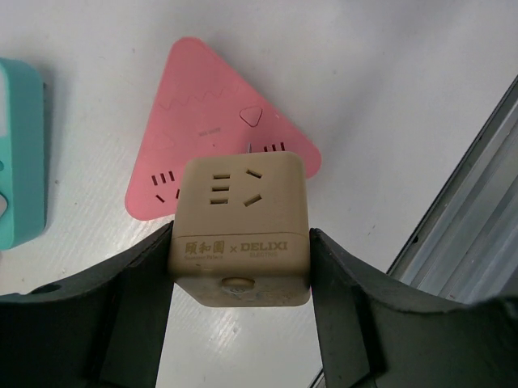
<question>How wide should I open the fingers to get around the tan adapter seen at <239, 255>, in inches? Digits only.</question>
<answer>2.1</answer>
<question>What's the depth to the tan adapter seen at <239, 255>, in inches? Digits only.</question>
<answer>4.6</answer>
